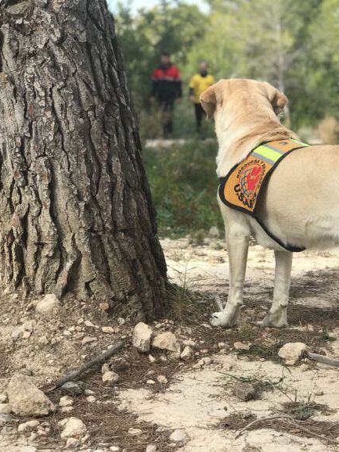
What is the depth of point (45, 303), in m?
4.18
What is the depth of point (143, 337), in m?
4.07
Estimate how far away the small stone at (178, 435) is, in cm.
312.7
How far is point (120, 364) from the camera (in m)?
3.88
